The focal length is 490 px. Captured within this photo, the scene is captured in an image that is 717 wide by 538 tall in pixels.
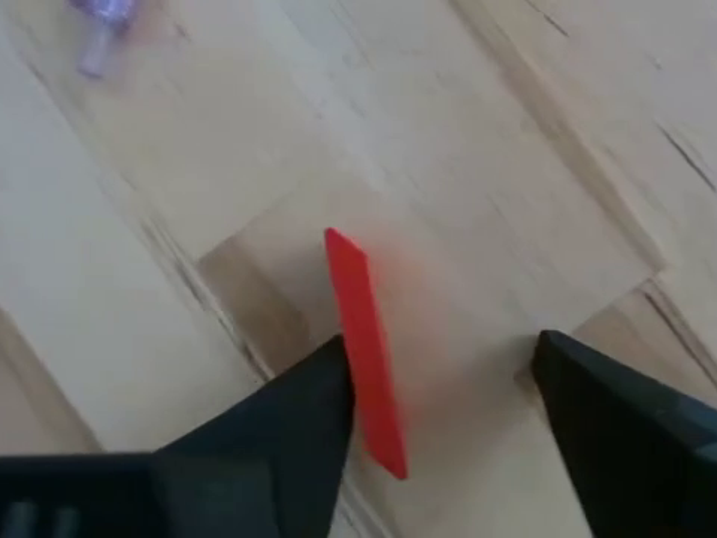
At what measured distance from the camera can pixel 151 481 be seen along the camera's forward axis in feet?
0.120

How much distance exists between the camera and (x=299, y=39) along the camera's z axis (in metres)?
0.102

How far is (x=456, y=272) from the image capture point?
0.328ft

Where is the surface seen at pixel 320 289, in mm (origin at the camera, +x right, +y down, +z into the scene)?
(-8, 4, 104)

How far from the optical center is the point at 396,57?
99 mm

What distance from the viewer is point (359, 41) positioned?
0.329 ft

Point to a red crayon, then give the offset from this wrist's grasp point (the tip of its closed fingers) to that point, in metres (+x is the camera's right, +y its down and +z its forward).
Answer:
[363, 351], offset (-0.021, -0.003, -0.015)

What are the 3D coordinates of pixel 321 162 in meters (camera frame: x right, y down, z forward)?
(-0.007, -0.022, 0.103)

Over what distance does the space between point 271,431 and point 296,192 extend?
0.055 meters

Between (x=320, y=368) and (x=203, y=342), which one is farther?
(x=203, y=342)

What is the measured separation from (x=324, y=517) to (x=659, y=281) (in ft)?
0.262

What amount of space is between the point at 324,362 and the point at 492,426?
1.60 inches

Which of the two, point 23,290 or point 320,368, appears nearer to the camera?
point 320,368

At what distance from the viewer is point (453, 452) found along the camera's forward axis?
10.2 cm

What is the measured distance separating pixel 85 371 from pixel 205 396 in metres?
0.027

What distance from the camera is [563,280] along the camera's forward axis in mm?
98

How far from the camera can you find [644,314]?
0.314ft
